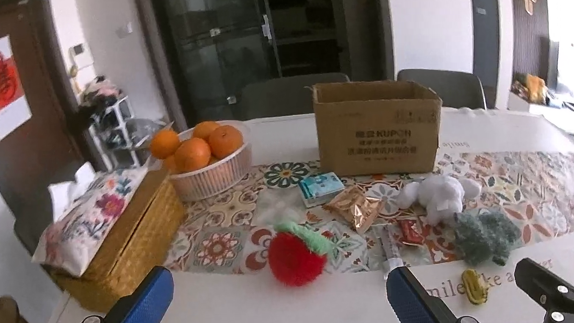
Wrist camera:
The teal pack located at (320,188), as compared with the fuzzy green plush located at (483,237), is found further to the left in the image.
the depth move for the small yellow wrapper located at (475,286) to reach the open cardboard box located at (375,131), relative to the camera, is farther
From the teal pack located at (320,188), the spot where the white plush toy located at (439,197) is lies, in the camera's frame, 17.0 centimeters right, 1.4 centimeters down and 10.2 centimeters back.
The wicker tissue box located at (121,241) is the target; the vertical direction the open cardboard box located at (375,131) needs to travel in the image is down.
